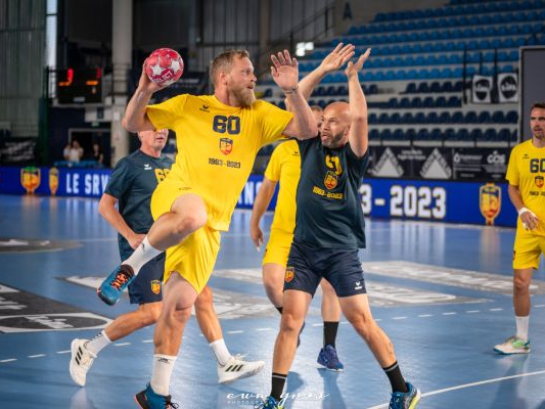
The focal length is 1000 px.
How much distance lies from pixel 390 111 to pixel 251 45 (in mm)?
11772

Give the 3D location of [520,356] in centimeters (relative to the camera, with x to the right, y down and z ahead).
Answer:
(214, 131, 859)

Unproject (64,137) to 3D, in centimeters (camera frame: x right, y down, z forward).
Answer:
(-826, -267, 3977)

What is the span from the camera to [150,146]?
7685mm

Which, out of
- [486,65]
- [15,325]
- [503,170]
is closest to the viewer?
[15,325]

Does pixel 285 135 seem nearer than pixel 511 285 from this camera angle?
Yes

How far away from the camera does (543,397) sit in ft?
23.3

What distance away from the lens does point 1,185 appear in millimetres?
33176

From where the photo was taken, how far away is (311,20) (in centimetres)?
3740

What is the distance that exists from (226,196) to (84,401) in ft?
5.90

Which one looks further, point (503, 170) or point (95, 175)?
point (95, 175)

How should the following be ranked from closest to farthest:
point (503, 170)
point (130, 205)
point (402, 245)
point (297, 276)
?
1. point (297, 276)
2. point (130, 205)
3. point (402, 245)
4. point (503, 170)

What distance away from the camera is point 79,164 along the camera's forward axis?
109 ft

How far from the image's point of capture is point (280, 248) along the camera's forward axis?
316 inches

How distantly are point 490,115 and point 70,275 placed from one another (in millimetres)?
16818

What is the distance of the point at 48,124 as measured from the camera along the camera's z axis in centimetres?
3864

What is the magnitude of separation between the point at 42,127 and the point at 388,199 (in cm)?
1838

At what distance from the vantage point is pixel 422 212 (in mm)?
23340

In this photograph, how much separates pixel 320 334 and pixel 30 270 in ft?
18.6

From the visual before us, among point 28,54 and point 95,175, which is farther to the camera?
point 28,54

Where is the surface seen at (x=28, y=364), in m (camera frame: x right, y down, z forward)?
(-1.94, 1.27, 7.94)

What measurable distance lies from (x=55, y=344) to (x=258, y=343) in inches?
70.6

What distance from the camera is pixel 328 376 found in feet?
25.4
